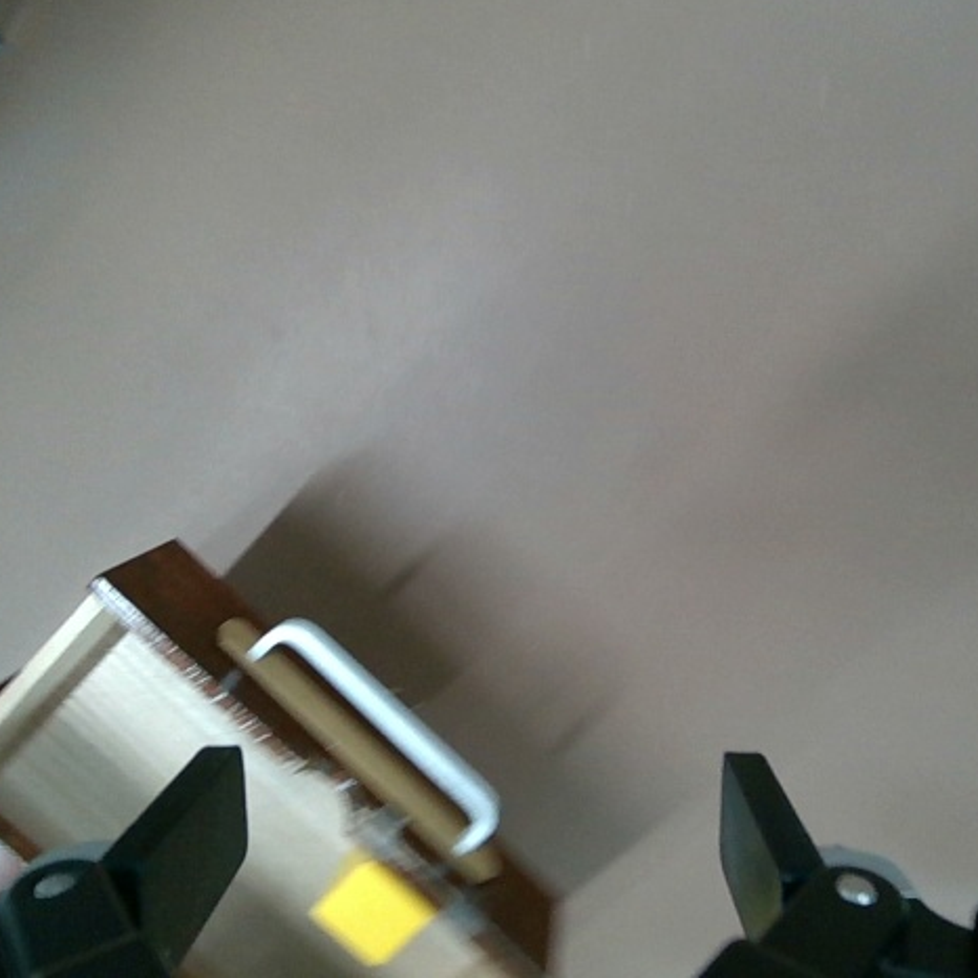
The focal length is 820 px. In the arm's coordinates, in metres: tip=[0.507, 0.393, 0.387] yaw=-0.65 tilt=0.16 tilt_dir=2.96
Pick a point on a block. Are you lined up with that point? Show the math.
Block: at (380, 909)
Where the gripper would land: (607, 456)
Offset right in the image ≈ -0.114 m
Offset up in the image ≈ -0.226 m
Image right, in the arm's axes = (cos(yaw), sin(yaw)) = (cos(-0.65), sin(-0.65)) = (0.796, -0.605)
Image up, in the arm's axes = (-sin(yaw), cos(yaw)) = (0.605, 0.796)
Move = offset right × image right + offset up × image up = -0.114 × (0.796, -0.605) + (-0.226) × (0.605, 0.796) = (-0.227, -0.111) m
Goal = tip + move = (0.507, 0.393) + (-0.227, -0.111) = (0.280, 0.282) m
Distance to move = √((-0.227)² + (-0.111)²) = 0.253 m
Lined up (within 0.02 m)? 0.253 ≥ 0.02, so no
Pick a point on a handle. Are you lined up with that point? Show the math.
Handle: at (385, 706)
Where the gripper would land: (607, 456)
Offset right in the image ≈ -0.112 m
Offset up in the image ≈ -0.114 m
Image right, in the arm's axes = (cos(yaw), sin(yaw)) = (cos(-0.65), sin(-0.65)) = (0.796, -0.605)
Image up, in the arm's axes = (-sin(yaw), cos(yaw)) = (0.605, 0.796)
Move = offset right × image right + offset up × image up = -0.112 × (0.796, -0.605) + (-0.114) × (0.605, 0.796) = (-0.158, -0.023) m
Goal = tip + move = (0.507, 0.393) + (-0.158, -0.023) = (0.349, 0.370) m
Distance to move = √((-0.158)² + (-0.023)²) = 0.160 m
Lined up (within 0.02 m)? 0.160 ≥ 0.02, so no
